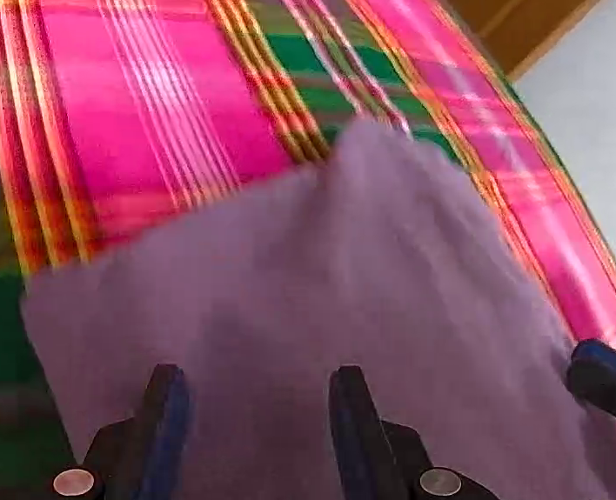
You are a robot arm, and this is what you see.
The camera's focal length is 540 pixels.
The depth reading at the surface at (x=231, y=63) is 26.1 centimeters.
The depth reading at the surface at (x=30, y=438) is 12.8 centimeters.
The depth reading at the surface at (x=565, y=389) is 21.3 centimeters.
